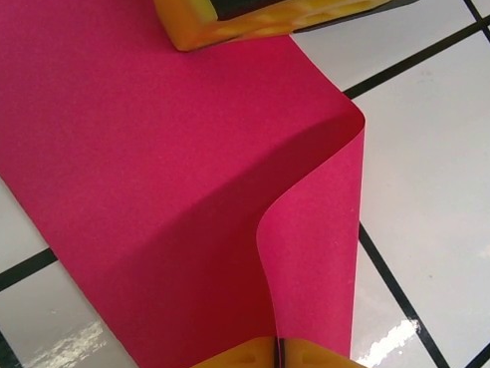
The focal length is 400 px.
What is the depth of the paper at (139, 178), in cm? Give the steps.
Actual size: about 10.2 cm
Endpoints: (2, 178), (361, 178)
Apparent size = 361 - 2 = 359 px
Depth = focal length * actual size / apparent size = 400 * 10.2 / 359 = 11.4 cm
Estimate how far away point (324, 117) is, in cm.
13.0
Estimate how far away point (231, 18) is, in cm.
8.9
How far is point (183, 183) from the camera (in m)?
0.11
